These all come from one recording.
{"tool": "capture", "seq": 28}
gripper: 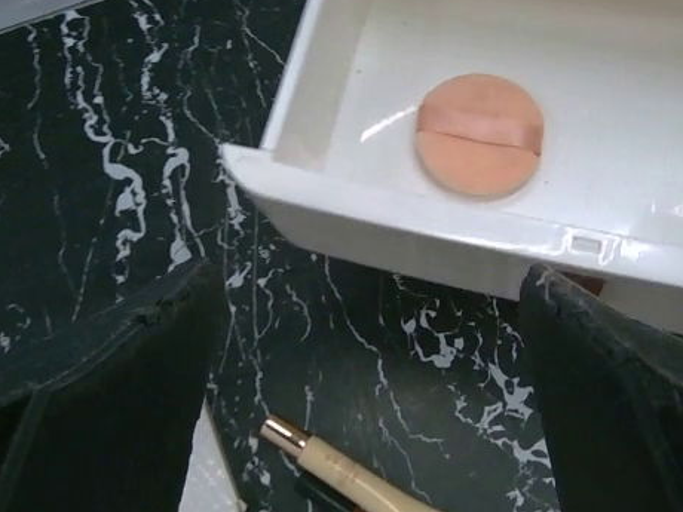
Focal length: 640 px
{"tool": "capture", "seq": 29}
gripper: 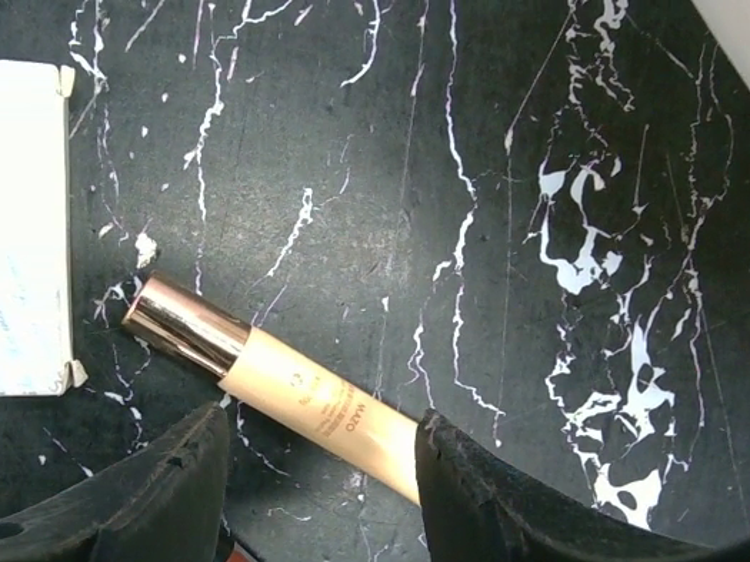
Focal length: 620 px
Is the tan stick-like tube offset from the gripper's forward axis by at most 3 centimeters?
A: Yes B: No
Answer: A
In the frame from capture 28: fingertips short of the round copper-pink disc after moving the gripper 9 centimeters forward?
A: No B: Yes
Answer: B
